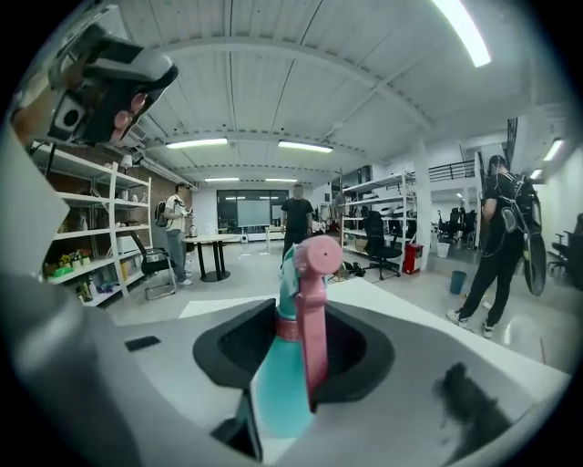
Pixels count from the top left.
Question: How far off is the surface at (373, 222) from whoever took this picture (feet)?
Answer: Roughly 8.4 feet from the viewpoint.

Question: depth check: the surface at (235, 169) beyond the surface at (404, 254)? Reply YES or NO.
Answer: YES

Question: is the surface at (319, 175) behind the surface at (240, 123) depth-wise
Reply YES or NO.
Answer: YES

